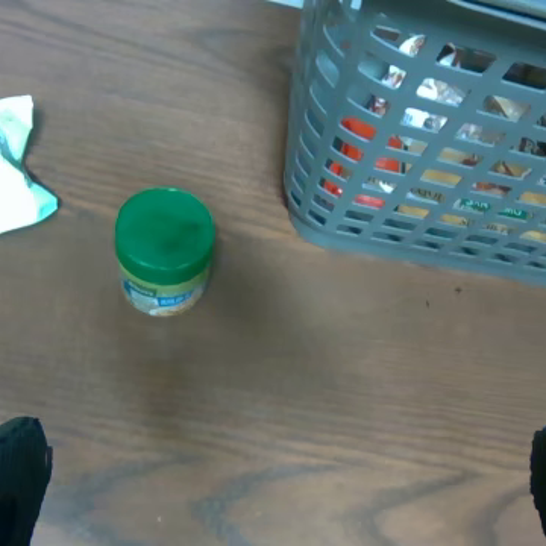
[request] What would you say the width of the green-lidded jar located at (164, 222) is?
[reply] 6.0 centimeters
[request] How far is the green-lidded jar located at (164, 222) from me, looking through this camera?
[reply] 33.1 centimeters
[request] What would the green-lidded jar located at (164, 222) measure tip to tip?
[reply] 9.4 centimeters
